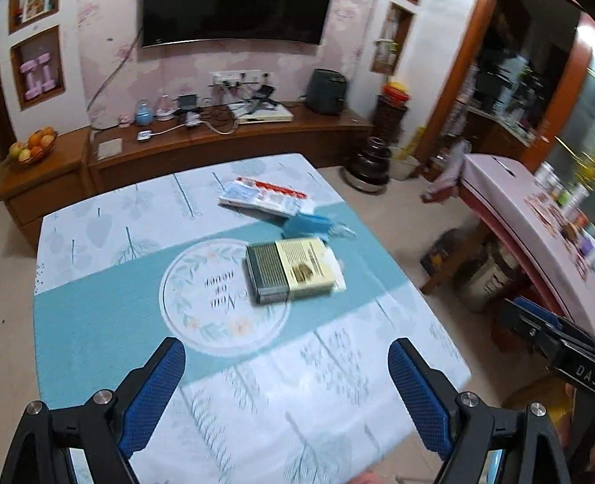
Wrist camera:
Query: Relative to the camera, is the tablecloth @ (240, 411) farther off than the spot at pixel (369, 346)? Return a boolean.
Result: false
Query: How much farther from the camera is the spot at pixel (302, 96) than the spot at pixel (406, 269) in meters?
Result: 0.34
Query: the spot at pixel (401, 200) further than 0.91 m from cam
Return a boolean.
Result: true
Query: Work out whether the flat box @ (292, 270) or the spot at pixel (447, 216) is the more distant one.
Result: spot at pixel (447, 216)
Query: The spot at pixel (126, 131) is how far from the camera in meters?
Result: 1.20
Query: What depth would a depth sensor at the camera report for the spot at pixel (346, 330) in meters?
Result: 0.40
